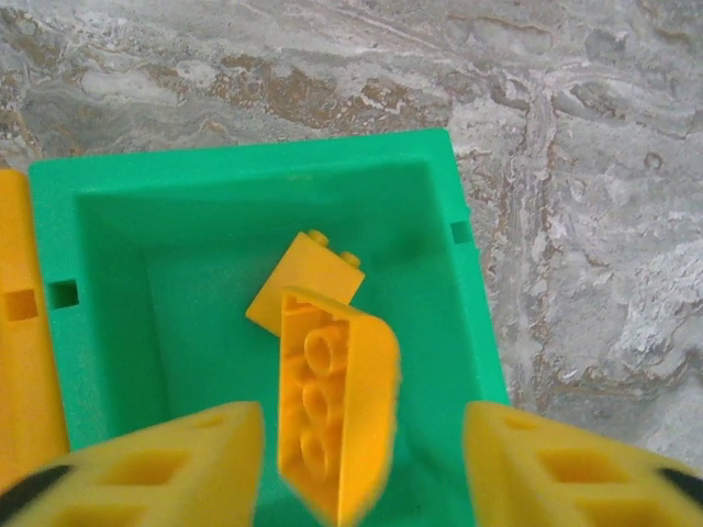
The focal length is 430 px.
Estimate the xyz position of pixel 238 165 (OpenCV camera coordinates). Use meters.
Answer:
(-0.033, -0.028, 0.122)

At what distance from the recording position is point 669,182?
0.871ft

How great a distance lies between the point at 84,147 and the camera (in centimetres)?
18.3

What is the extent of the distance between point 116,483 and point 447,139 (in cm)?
12.4

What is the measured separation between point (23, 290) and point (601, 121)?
0.291 m

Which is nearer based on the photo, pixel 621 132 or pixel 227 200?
pixel 227 200

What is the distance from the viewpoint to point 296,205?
0.531ft

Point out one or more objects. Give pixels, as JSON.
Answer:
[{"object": "yellow-orange lego", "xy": [342, 407]}]

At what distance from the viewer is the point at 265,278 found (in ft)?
0.634

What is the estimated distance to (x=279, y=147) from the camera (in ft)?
0.411

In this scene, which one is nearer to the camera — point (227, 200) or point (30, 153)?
point (227, 200)

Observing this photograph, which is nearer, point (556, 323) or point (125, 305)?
point (125, 305)

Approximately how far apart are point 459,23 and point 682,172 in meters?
0.170

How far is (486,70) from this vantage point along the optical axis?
24.0 centimetres

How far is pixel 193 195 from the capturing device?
12.9 centimetres

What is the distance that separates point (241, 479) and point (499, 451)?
46 millimetres

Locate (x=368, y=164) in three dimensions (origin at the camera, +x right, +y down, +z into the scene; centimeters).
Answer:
(0.4, -3.1, 13.3)

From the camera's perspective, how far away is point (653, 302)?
0.825ft
